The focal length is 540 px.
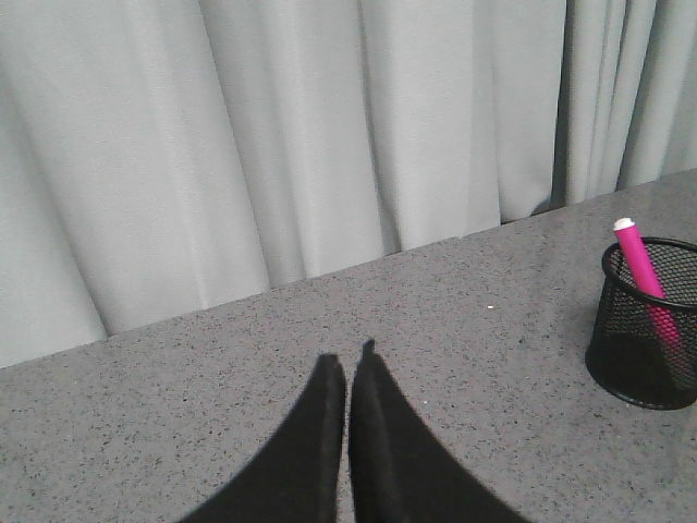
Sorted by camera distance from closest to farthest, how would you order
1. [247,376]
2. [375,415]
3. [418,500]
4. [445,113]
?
1. [418,500]
2. [375,415]
3. [247,376]
4. [445,113]

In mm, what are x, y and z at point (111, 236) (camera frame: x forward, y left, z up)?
(491, 216, 3)

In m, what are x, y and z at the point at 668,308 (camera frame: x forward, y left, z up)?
(0.344, -0.202, -0.044)

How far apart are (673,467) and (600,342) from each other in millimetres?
98

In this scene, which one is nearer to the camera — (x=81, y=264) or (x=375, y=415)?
(x=375, y=415)

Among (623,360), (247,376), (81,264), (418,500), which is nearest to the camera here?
(418,500)

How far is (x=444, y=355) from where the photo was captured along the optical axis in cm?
45.3

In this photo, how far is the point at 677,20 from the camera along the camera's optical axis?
0.618 metres

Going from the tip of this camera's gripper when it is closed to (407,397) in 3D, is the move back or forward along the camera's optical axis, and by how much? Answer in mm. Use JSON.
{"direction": "forward", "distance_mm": 300}

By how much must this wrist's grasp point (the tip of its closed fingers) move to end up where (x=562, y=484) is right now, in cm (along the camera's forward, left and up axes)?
(23.0, -13.7, -12.3)

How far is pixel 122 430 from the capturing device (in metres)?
0.405

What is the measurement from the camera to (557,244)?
23.28 inches

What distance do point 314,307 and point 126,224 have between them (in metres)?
0.188

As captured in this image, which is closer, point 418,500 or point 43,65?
point 418,500

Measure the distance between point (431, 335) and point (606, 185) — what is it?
1.268ft

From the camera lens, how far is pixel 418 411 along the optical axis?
0.404m

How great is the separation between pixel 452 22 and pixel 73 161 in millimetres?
350

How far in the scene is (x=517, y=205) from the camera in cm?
68.5

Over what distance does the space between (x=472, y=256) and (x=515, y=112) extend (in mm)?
174

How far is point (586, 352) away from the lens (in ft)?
1.456

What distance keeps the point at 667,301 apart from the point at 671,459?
107 millimetres

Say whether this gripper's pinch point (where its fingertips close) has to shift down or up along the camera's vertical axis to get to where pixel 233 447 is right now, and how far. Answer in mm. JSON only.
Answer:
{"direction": "down", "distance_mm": 115}

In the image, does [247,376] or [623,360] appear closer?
[623,360]

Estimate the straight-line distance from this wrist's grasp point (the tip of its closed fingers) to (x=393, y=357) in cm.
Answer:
34.7

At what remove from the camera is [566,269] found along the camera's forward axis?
21.67 inches

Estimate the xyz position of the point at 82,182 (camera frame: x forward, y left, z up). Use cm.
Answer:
(46.2, 22.8, 4.9)

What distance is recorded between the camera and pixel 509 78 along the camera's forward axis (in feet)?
1.916
